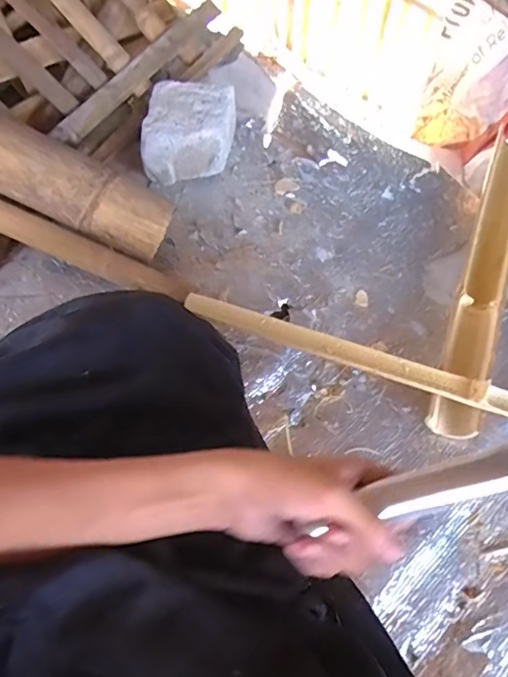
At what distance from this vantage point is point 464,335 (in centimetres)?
66.1

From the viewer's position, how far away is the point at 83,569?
373 millimetres

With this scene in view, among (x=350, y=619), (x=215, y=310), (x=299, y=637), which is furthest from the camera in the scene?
(x=215, y=310)

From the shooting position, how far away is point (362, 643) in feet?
1.471

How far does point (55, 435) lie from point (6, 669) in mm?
166

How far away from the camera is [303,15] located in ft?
5.517

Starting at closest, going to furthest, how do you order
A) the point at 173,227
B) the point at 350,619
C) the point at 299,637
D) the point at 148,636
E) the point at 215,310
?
the point at 148,636 → the point at 299,637 → the point at 350,619 → the point at 215,310 → the point at 173,227

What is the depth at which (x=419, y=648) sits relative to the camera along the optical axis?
1.686ft

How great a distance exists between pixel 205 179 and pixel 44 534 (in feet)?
1.793

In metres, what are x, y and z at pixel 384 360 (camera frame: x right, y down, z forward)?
(0.145, 0.024, 0.599)

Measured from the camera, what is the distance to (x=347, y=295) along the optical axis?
27.59 inches

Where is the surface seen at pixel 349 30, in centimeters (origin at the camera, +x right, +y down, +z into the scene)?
(28.4, -91.9, 160.0)

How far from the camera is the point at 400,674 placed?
44.2cm

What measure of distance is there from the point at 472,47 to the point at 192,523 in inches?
47.54

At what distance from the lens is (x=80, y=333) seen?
48.1 centimetres

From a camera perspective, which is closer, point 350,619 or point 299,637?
point 299,637

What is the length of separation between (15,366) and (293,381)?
315 millimetres

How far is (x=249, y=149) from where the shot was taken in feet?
2.671

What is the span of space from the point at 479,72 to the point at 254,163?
689mm

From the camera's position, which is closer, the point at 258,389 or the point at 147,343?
the point at 147,343

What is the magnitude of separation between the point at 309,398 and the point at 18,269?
1.328 feet

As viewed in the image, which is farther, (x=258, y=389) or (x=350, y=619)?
(x=258, y=389)

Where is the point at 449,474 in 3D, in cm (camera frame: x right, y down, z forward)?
(14.3, 10.0, 39.2)
